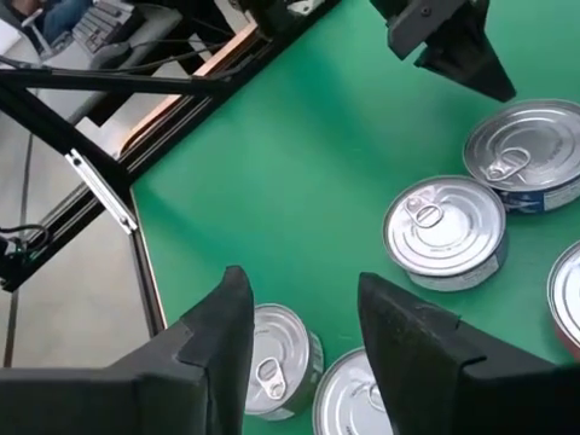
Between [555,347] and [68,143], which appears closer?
[555,347]

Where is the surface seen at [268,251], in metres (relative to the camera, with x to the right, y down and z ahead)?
(-0.023, 0.036, 0.408)

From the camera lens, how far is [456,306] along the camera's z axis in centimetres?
28.9

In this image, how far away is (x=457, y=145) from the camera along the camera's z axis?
1.196 ft

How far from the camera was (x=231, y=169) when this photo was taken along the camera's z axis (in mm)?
519

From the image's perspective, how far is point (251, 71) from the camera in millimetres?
621

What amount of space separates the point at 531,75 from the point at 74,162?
57.7 centimetres

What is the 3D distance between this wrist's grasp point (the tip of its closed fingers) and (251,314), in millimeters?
18

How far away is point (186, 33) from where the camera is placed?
820mm

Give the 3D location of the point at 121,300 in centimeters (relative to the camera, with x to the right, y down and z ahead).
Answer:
(-82.5, 40.5, 187.0)

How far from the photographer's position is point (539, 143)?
0.29 metres

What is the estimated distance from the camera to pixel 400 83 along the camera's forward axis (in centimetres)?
44.6

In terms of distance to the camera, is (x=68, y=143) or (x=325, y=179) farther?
(x=68, y=143)

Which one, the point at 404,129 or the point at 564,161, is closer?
the point at 564,161

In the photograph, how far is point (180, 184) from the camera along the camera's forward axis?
0.56 m

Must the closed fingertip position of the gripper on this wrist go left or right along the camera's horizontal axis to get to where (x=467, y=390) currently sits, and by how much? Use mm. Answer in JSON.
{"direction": "right", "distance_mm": 21}

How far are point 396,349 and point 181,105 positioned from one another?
638 mm

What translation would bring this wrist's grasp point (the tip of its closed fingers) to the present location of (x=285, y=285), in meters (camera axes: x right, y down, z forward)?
(-0.009, 0.046, 0.265)

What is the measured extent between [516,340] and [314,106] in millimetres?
347

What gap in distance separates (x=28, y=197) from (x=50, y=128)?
10.493ft

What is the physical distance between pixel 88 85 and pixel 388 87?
397 mm

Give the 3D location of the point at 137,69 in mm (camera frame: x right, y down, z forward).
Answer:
(-266, -257, 669)

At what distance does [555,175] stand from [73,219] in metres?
0.66

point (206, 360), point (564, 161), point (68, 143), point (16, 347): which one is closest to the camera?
point (206, 360)

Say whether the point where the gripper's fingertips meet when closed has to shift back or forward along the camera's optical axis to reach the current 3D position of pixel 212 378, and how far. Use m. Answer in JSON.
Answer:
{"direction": "back", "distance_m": 0.048}

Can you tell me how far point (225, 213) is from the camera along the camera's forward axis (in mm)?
476

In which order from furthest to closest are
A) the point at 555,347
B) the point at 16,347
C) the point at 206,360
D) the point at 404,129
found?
the point at 16,347
the point at 404,129
the point at 555,347
the point at 206,360
